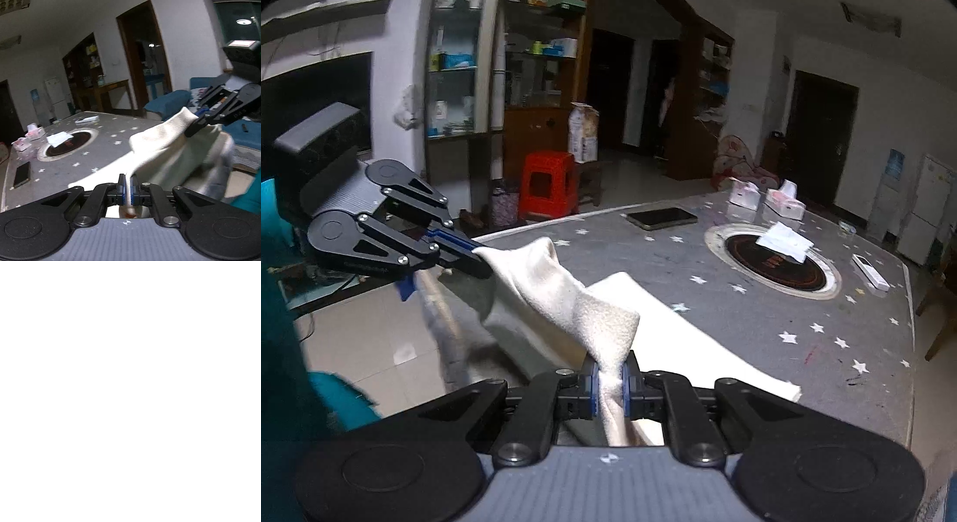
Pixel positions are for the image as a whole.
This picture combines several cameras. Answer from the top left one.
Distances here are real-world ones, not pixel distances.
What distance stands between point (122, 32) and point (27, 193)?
9.137 ft

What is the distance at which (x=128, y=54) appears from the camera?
8.139ft

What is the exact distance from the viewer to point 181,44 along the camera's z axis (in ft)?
5.595

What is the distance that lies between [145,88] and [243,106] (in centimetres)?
282.9

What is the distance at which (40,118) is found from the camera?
13.794ft

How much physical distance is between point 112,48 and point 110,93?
103.7 centimetres

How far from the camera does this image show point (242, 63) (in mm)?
192

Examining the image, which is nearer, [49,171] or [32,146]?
[49,171]

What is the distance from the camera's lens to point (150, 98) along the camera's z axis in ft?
10.606

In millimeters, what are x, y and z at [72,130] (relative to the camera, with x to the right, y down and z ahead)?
(-331, -2, 808)

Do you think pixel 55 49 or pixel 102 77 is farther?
pixel 55 49

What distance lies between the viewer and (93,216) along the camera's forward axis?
6.0 cm

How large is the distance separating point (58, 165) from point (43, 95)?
15.344ft

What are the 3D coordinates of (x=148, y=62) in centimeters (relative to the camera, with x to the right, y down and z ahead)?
(46.6, -183.7, 368.3)

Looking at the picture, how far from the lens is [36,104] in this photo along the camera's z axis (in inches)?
159.42

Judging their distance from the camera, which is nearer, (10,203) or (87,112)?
(10,203)

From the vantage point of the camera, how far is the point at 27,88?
148.56 inches
